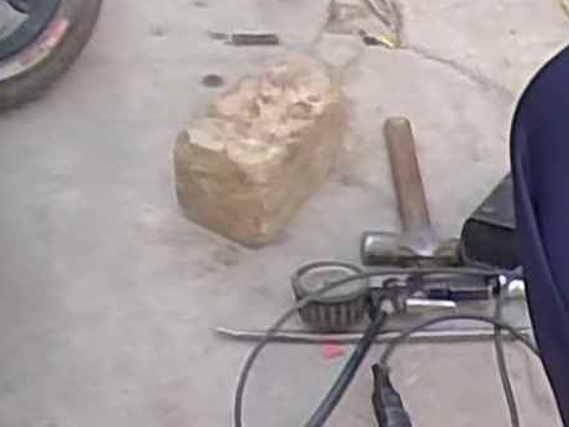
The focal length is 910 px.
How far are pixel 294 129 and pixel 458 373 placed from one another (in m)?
0.285

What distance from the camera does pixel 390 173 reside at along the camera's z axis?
3.401 ft

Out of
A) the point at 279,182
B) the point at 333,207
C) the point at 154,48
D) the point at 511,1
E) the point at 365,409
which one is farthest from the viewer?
the point at 511,1

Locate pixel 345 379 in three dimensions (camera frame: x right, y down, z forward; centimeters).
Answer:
(5.1, 14.1, 76.4)

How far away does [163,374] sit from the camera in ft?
2.642

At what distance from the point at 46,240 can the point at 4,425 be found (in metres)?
0.221

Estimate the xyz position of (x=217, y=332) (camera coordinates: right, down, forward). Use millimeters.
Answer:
(-62, 111, 843)

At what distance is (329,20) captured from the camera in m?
1.260

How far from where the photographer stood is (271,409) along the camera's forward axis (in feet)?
2.608

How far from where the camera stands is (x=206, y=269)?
0.905m

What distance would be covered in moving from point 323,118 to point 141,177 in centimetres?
21.7

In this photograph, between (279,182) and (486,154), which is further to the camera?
(486,154)

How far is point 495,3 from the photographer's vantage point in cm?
134.4

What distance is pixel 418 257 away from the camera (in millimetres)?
906

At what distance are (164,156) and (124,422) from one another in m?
0.339

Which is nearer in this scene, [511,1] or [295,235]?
[295,235]

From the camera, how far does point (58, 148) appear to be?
3.276 ft

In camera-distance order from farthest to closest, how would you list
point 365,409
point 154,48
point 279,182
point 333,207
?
point 154,48
point 333,207
point 279,182
point 365,409

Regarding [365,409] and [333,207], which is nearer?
[365,409]

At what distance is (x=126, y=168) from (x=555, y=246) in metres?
0.660

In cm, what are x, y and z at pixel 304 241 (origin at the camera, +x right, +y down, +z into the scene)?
(2.1, 3.0, 94.4)

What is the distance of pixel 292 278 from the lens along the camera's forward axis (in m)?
0.860

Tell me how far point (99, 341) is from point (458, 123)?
54.1 centimetres
